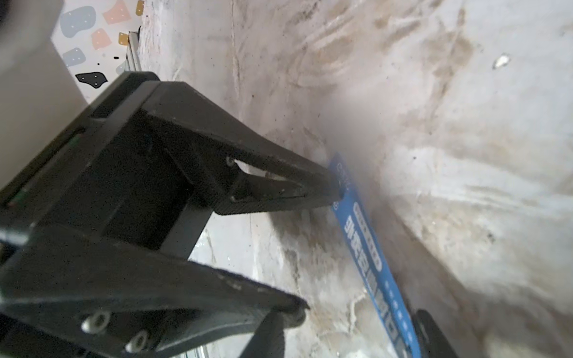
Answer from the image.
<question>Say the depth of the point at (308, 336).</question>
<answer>Maybe 15.5 cm.</answer>
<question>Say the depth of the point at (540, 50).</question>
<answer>Maybe 6.6 cm.</answer>
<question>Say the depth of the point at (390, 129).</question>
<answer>Maybe 10.7 cm.</answer>
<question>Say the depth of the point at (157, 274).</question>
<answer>Maybe 10.3 cm.</answer>
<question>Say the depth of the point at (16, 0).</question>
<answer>Maybe 8.4 cm.</answer>
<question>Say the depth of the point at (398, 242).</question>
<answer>Maybe 10.7 cm.</answer>
